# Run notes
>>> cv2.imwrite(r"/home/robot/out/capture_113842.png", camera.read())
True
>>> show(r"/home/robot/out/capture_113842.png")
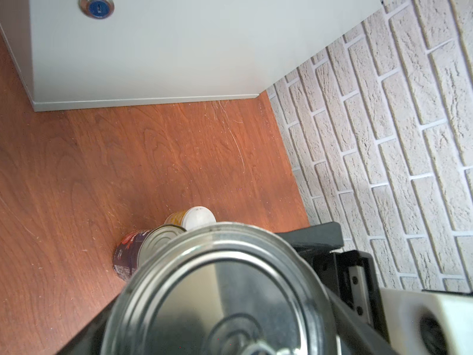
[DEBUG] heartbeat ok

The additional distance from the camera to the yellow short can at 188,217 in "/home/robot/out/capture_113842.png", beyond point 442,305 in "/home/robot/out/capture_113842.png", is 8.1 inches.
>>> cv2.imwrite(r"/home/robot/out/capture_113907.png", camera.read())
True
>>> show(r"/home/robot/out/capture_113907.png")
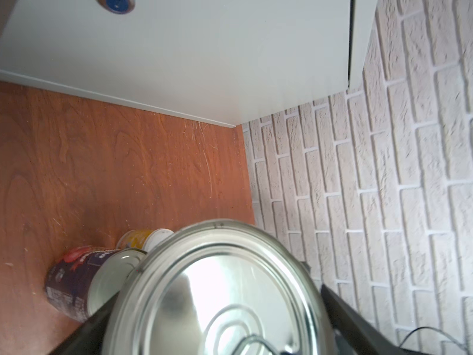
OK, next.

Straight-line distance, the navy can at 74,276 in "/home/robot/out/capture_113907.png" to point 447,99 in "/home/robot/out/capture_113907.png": 31.5 inches.
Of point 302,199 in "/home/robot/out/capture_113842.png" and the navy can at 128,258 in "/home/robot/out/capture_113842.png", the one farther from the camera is point 302,199 in "/home/robot/out/capture_113842.png".
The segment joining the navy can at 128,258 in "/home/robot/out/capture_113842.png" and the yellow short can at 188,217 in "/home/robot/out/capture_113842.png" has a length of 3.7 inches.
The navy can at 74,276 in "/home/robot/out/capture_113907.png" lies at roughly 7.3 inches from the camera.
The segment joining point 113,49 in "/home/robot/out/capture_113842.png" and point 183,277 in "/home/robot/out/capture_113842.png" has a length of 9.9 inches.
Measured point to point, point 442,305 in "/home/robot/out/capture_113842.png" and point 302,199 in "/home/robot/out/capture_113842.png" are 25.4 inches apart.
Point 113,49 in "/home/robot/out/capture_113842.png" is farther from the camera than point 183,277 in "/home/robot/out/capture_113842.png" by 5.8 inches.
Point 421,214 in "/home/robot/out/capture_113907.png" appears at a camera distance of 22.2 inches.
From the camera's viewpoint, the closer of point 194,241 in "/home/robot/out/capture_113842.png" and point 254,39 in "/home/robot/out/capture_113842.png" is point 194,241 in "/home/robot/out/capture_113842.png".
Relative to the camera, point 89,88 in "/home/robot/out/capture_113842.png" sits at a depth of 10.2 inches.
